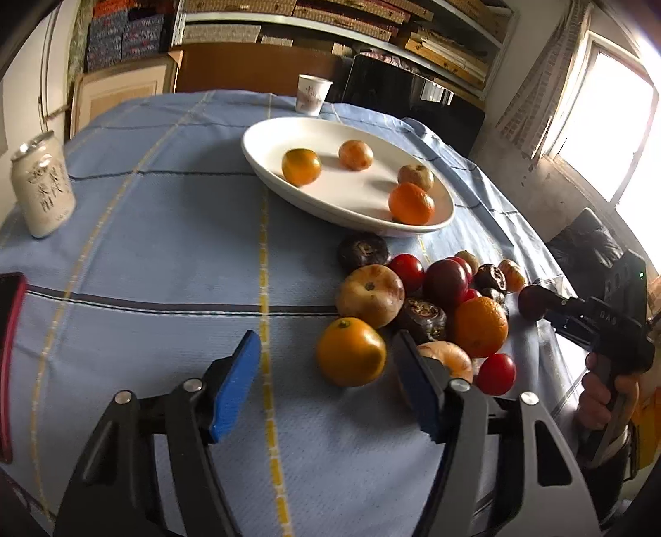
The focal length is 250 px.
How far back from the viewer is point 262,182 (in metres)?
0.249

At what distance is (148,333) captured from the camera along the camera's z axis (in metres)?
0.124

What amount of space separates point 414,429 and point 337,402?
0.051m

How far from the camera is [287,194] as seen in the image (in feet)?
0.653

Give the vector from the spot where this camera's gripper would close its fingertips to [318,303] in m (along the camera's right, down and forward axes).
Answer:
(-0.006, -0.013, 0.043)

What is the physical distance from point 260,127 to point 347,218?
0.182 metres

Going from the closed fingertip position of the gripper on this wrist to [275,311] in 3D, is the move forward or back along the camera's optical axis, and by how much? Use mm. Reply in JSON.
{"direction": "forward", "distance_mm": 30}

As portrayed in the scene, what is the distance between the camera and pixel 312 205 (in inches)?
7.41

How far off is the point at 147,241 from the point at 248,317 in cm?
10.8

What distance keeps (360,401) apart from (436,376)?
7.0 centimetres

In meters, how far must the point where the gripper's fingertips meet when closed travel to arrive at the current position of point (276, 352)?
0.034

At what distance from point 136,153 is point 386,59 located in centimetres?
141.6

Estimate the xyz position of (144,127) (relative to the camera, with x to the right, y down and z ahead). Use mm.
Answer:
(-303, -241, 289)

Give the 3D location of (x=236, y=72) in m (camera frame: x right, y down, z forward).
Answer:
(-0.444, -0.982, 0.902)

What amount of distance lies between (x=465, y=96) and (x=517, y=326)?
1.705 meters

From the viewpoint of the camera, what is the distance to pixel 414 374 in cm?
8.6

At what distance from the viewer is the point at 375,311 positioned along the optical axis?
0.148 meters

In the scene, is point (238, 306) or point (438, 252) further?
point (438, 252)

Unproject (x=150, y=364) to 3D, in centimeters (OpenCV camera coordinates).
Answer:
(-10.1, 5.2, 11.2)

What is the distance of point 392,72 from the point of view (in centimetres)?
98.8

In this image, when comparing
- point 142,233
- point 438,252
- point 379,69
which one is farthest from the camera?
point 379,69

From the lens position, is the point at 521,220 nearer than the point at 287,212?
No

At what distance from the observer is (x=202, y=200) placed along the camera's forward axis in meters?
0.209

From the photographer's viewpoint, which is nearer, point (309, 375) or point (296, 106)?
point (309, 375)

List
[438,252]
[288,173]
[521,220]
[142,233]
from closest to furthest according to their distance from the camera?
[142,233] < [288,173] < [438,252] < [521,220]

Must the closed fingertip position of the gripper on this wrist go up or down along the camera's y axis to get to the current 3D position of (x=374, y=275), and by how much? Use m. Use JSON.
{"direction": "up", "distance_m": 0.033}

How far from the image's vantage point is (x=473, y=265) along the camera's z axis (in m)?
0.227
